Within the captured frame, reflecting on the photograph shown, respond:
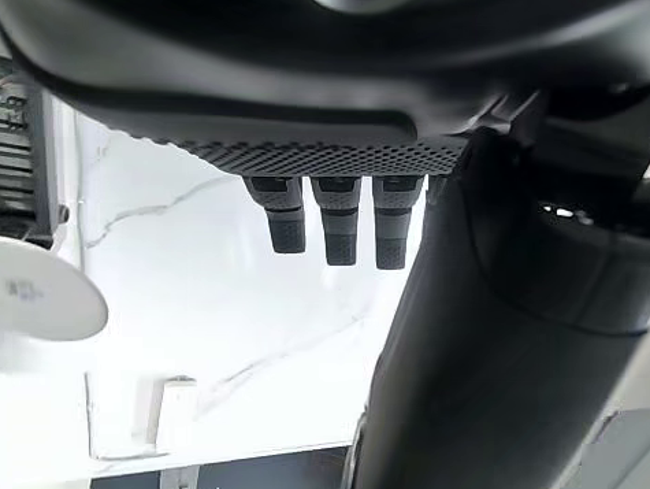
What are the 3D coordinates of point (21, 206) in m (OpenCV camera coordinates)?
(-0.376, -0.048, 0.576)

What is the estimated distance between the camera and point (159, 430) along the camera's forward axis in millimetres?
1046

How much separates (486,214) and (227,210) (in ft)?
2.61

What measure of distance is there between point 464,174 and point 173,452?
1.21m

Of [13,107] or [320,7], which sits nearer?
[320,7]

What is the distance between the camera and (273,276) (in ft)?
3.02

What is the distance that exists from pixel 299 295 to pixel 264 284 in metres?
0.09

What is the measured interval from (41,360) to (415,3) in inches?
18.44

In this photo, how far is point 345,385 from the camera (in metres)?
1.16

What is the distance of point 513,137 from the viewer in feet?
0.19

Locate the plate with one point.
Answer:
(19,289)

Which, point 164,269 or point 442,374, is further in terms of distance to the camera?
point 164,269

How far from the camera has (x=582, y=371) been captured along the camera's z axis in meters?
0.06

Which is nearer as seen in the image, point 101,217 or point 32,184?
point 32,184

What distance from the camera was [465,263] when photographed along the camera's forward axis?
0.204 ft

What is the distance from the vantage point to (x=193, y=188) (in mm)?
790

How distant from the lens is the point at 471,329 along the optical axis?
63 mm

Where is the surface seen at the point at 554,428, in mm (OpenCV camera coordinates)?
(38, 31, 65)
